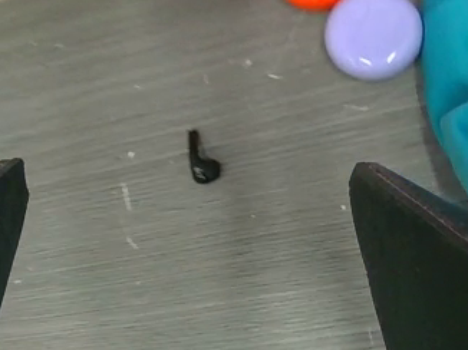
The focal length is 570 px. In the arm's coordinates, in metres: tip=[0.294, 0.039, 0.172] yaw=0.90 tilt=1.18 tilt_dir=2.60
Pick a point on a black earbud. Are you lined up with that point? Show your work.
Black earbud: pixel (204, 168)
Spot straight below the gripper: (285, 223)
Error right in the image ≈ -0.041 m
Error up in the image ≈ 0.030 m
Image right, in the arm's axes = (cos(yaw), sin(yaw)) = (cos(0.90), sin(0.90)) = (0.622, 0.783)
Image up, in the arm's axes = (-sin(yaw), cos(yaw)) = (-0.783, 0.622)
Move = error right × image right + error up × image up = -0.041 × (0.622, 0.783) + 0.030 × (-0.783, 0.622) = (-0.049, -0.013) m
Goal = tip + move = (0.294, 0.039) + (-0.049, -0.013) = (0.245, 0.026) m
Distance to move = √((-0.049)² + (-0.013)²) = 0.051 m
Lined up (within 0.02 m)? 0.051 ≥ 0.02, so no
